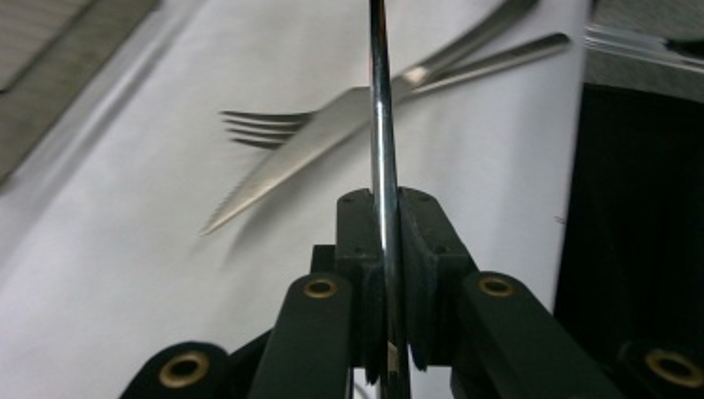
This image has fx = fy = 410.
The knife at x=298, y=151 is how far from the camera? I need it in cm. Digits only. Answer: 17.7
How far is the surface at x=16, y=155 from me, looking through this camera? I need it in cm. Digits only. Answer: 18.8
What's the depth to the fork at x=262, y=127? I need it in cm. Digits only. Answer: 20.2
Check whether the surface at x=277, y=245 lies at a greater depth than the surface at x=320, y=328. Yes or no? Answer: yes
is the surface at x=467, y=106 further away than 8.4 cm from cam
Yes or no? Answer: yes
